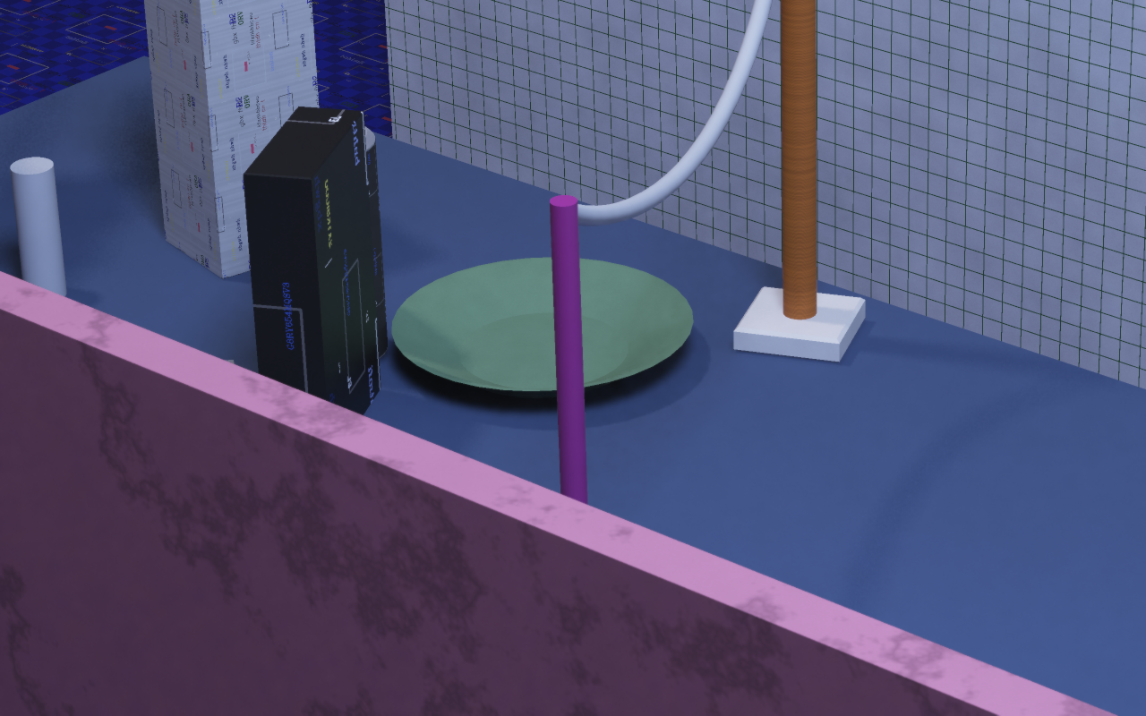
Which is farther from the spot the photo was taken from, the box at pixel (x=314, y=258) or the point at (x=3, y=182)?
point at (x=3, y=182)
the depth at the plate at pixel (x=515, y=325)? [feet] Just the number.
6.8
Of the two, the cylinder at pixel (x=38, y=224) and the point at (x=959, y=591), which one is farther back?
cylinder at pixel (x=38, y=224)
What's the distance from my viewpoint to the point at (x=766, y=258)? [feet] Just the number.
8.2
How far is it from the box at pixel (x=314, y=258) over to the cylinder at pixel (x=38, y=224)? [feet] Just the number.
0.9
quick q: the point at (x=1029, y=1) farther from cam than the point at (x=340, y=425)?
yep
